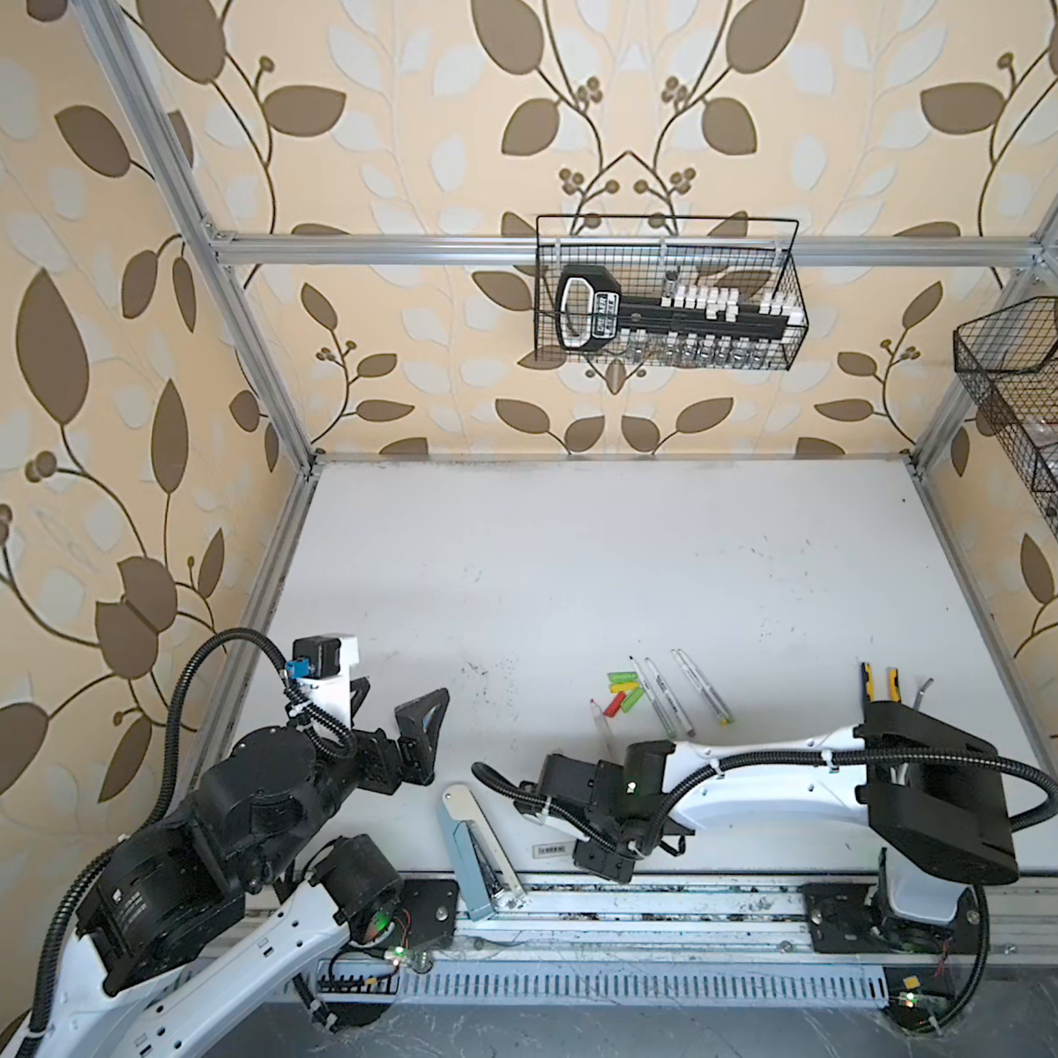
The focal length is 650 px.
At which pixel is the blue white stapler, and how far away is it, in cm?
(489, 883), 75.3 cm
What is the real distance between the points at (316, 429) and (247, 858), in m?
0.931
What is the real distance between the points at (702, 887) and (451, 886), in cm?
29.9
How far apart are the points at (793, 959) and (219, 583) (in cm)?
93.8
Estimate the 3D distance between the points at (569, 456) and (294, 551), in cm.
53.5
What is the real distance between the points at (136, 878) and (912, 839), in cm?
51.7
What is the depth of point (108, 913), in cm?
43.0
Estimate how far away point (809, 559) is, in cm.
109.5
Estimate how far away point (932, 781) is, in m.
0.477
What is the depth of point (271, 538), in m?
1.196
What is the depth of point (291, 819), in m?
0.459
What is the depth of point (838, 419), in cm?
120.3
